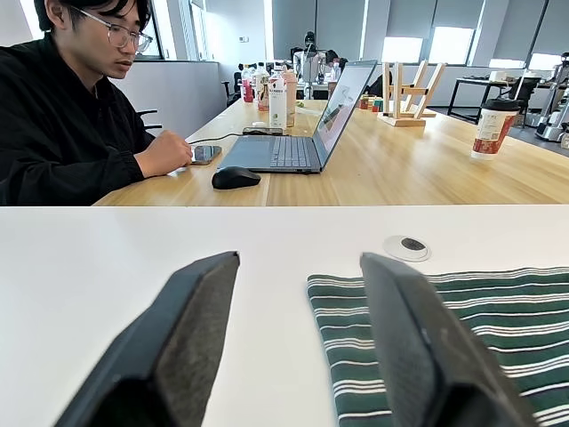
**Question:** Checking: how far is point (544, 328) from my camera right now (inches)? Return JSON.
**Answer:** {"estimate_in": 9.4}

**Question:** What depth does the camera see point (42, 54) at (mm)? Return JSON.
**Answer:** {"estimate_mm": 563}

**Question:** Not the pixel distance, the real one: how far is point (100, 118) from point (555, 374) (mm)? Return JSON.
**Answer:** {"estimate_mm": 900}

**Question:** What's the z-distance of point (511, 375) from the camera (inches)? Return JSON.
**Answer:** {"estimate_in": 8.0}

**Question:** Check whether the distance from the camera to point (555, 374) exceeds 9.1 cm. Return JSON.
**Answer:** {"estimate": true}

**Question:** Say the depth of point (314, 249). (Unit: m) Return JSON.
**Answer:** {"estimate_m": 0.328}

